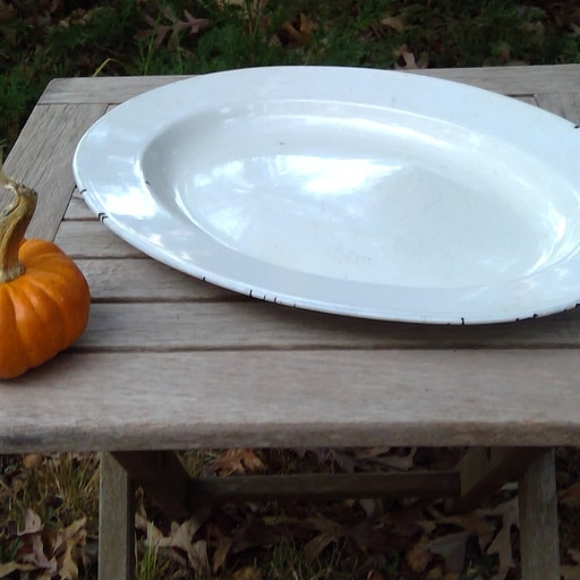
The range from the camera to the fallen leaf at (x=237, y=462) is 1521mm.
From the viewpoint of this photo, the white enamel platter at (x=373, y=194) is 1043mm away.
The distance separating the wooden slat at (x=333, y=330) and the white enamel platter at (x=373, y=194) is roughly 163mm.
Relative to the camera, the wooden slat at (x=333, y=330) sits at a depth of 917mm.
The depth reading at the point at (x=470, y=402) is 872mm.
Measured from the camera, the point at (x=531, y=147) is 1069mm away.
